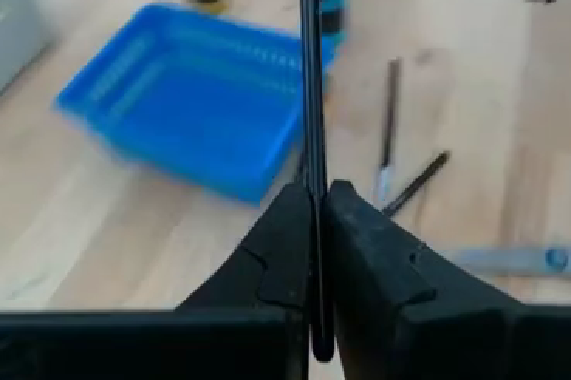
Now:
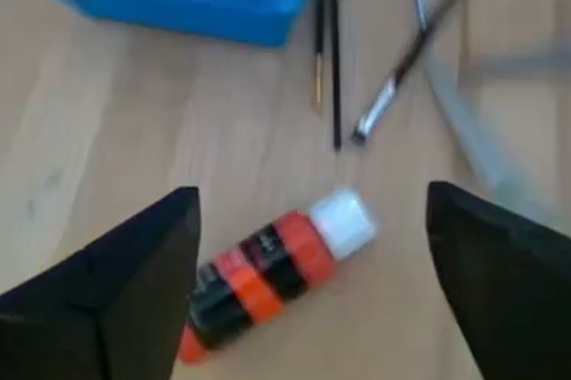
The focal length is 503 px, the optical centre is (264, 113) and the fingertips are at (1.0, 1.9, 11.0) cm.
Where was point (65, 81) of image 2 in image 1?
[75, 200]
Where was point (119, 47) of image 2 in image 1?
[128, 179]
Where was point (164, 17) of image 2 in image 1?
[167, 162]
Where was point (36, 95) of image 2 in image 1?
[47, 207]
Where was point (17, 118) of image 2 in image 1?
[25, 223]
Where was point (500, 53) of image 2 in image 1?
[444, 249]
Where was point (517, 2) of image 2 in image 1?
[469, 204]
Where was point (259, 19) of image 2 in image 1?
[236, 177]
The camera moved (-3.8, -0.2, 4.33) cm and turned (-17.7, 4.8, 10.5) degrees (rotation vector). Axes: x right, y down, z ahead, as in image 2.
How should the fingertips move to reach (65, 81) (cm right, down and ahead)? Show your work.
Same point in image 1: (75, 200)
Lens distortion: small
With the camera's turn undone = (75, 200) rotated by (17.7, -4.8, -10.5) degrees = (34, 82)
Disparity in x = 34 − 65 = -31 px
Pixels from centre = 34 − 264 = -230 px
Depth = (focal length × move right − pixels from centre × move ahead) ÷ disparity = (503 × (-3.8) − (-230) × 4.33) ÷ (-31) = (-1911.4 − (-995.9)) ÷ (-31) = -915.5 ÷ (-31) = 29.5 cm
Right of the camera = (x − centre x) × depth ÷ focal length = (65 − 264) × 29.5 ÷ 503 = -11.7 cm
Down from the camera = (y − centre y) × depth ÷ focal length = (81 − 113) × 29.5 ÷ 503 = -1.9 cm
From the fingertips = (right, down, depth) − fingertips = (-11.7, -1.9, 29.5) − (1.0, 1.9, 11.0) = (-12.7, -3.8, 18.5) cm
If I closed now, would that point be between the fingertips? no
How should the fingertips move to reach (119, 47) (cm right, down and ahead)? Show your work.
Same point in image 1: (128, 179)
Lens distortion: small
With the camera's turn undone = (128, 179) rotated by (17.7, -4.8, -10.5) degrees = (82, 51)
Disparity in x = 82 − 119 = -37 px
Pixels from centre = 82 − 264 = -182 px
Depth = (focal length × move right − pixels from centre × move ahead) ÷ disparity = (503 × (-3.8) − (-182) × 4.33) ÷ (-37) = (-1911.4 − (-788.06)) ÷ (-37) = -1123.34 ÷ (-37) = 30.4 cm
Right of the camera = (x − centre x) × depth ÷ focal length = (119 − 264) × 30.4 ÷ 503 = -8.8 cm
Down from the camera = (y − centre y) × depth ÷ focal length = (47 − 113) × 30.4 ÷ 503 = -4.0 cm
From the fingertips = (right, down, depth) − fingertips = (-8.8, -4.0, 30.4) − (1.0, 1.9, 11.0) = (-9.8, -5.9, 19.4) cm
If I closed now, would that point be between the fingertips? no
